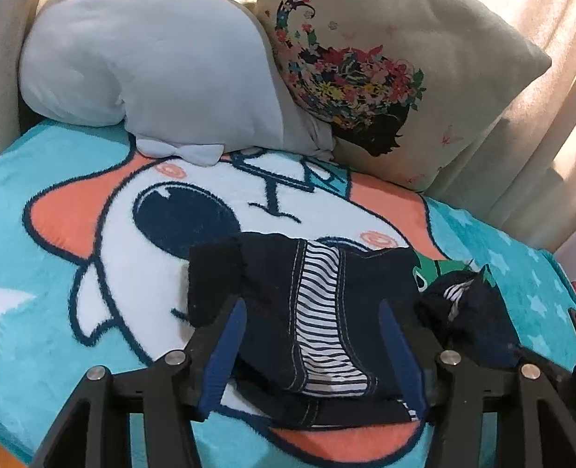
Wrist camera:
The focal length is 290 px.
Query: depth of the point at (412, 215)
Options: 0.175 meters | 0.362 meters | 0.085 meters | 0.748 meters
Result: 0.362 meters
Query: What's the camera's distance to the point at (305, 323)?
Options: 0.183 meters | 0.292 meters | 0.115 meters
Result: 0.183 meters
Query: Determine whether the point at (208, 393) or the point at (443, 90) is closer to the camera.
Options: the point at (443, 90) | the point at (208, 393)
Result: the point at (208, 393)
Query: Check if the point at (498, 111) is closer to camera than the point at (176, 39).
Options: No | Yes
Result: No
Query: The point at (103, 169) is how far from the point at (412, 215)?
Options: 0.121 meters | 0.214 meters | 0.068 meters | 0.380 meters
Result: 0.380 meters
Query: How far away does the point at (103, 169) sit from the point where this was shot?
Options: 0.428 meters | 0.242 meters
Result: 0.242 meters
